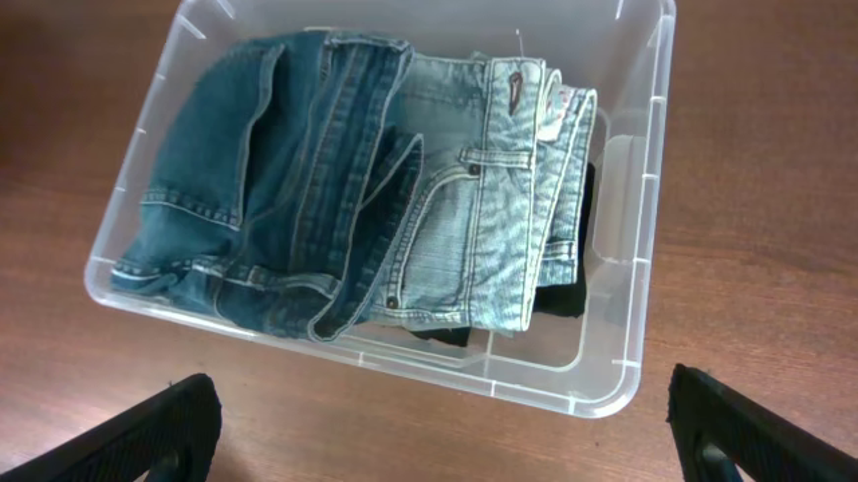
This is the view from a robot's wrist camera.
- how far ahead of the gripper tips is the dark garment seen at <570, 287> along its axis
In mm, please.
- 191 mm ahead.
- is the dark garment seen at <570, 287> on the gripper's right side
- Yes.
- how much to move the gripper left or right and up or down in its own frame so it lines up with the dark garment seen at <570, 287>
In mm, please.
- Move the gripper 100 mm to the right and 85 mm down.
